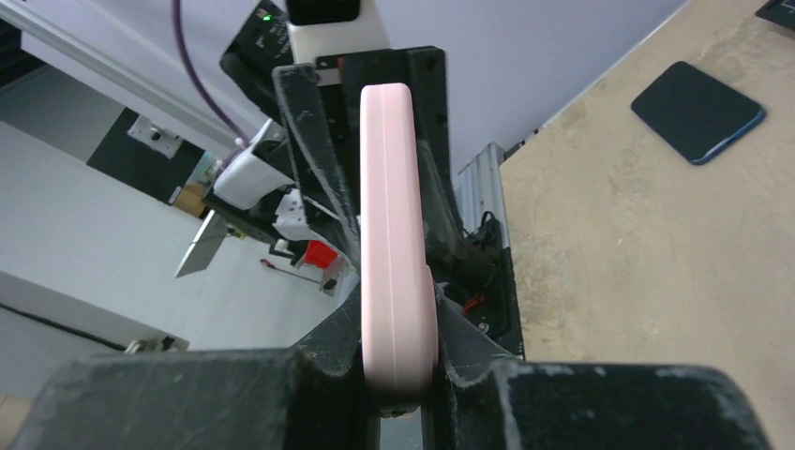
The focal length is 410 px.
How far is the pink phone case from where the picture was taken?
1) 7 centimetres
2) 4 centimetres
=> 1
